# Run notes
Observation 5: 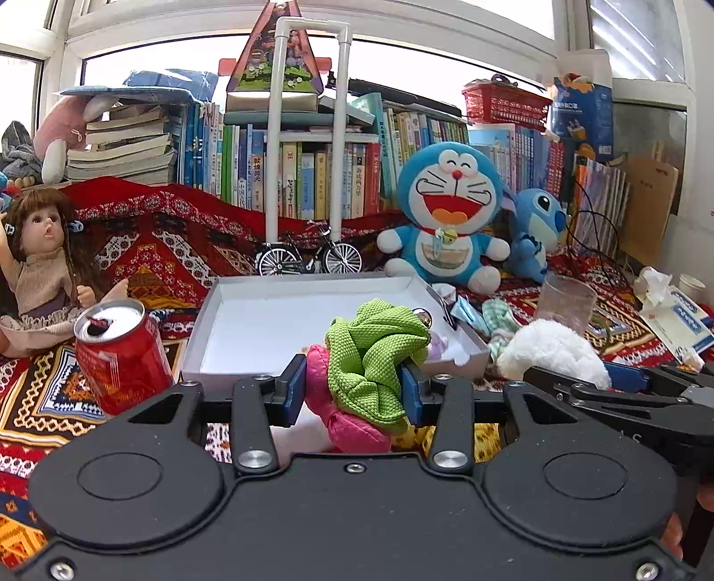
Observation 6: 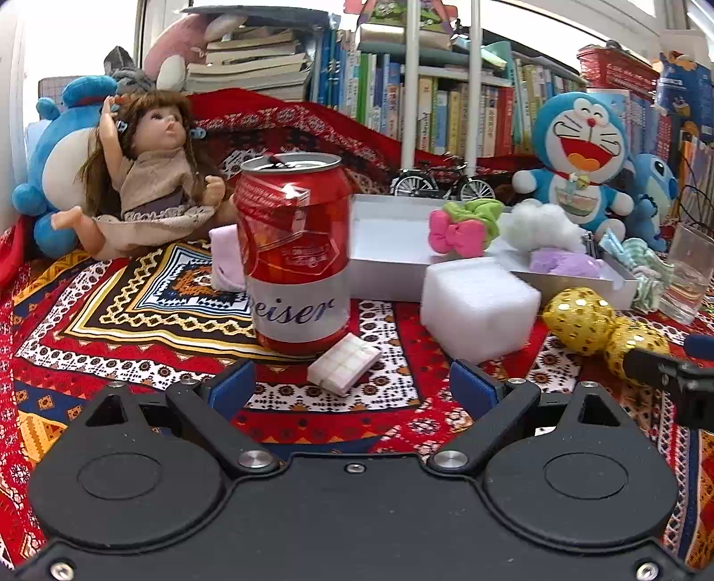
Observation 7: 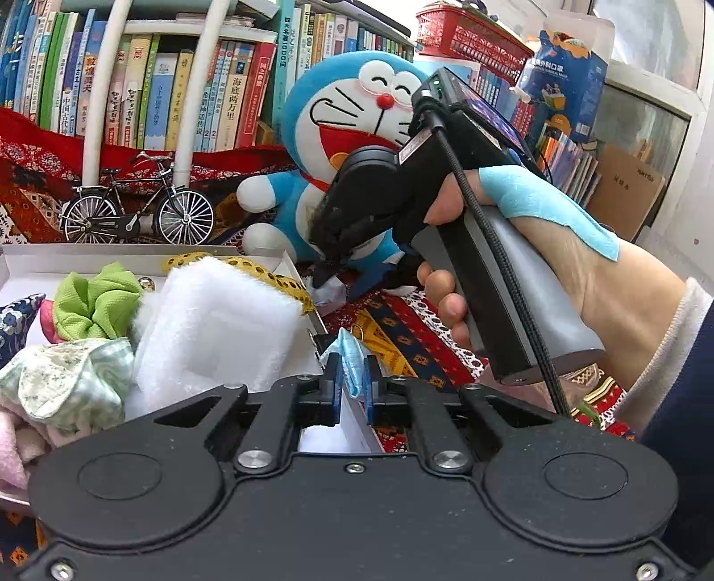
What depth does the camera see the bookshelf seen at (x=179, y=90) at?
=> 305 millimetres
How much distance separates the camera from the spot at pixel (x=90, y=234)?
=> 255 millimetres
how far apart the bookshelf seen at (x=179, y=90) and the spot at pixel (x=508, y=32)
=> 535 millimetres
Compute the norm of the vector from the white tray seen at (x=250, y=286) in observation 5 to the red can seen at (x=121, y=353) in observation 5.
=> 307 millimetres
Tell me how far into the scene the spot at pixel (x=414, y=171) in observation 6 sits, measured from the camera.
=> 499 millimetres
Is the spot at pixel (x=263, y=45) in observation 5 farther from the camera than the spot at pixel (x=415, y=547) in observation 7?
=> Yes
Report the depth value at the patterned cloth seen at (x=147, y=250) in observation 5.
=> 455 millimetres
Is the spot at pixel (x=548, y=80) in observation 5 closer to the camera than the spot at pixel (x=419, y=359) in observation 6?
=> No
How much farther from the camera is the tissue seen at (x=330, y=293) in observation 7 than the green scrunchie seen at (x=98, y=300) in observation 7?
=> 139 millimetres
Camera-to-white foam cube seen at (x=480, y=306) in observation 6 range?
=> 182 millimetres
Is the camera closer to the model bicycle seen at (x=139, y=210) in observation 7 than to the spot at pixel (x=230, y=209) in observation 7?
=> Yes
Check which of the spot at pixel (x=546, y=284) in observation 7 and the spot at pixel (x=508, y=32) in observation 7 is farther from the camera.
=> The spot at pixel (x=508, y=32) in observation 7
